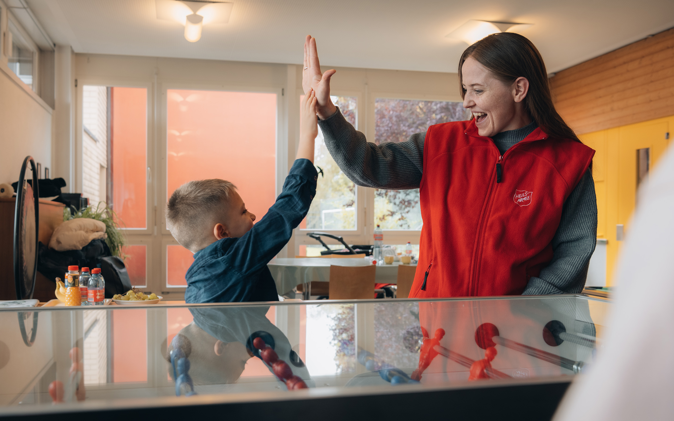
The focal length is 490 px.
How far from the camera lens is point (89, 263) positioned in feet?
13.6

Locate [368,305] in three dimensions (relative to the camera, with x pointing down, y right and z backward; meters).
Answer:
(0.18, 0.06, -0.92)

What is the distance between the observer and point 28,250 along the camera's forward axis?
294cm

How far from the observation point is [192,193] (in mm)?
1399

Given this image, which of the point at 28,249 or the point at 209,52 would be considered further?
the point at 209,52

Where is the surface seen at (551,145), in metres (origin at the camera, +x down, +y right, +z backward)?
(-0.16, 0.53, -1.21)

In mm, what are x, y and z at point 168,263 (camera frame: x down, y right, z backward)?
(646, -2067, -6031)

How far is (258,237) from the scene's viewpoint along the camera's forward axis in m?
1.23

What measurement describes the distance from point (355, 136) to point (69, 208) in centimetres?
435

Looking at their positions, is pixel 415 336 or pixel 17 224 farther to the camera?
pixel 17 224

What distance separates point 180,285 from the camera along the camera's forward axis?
19.9 ft

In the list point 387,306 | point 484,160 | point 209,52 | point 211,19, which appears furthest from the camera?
point 209,52

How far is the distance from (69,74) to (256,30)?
2.29 meters

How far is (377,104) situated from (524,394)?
631 cm

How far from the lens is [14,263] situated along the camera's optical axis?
2.52 meters

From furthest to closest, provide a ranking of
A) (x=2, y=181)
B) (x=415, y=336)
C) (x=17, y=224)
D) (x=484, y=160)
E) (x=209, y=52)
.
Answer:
(x=209, y=52) → (x=2, y=181) → (x=17, y=224) → (x=484, y=160) → (x=415, y=336)

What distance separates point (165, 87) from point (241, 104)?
0.92 metres

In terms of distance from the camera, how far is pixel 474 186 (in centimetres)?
119

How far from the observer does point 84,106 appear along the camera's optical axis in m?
5.88

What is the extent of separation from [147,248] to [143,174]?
0.91m

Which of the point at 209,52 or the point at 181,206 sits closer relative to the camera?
the point at 181,206

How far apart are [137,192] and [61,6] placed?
2.20 meters

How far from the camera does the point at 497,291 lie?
43.9 inches
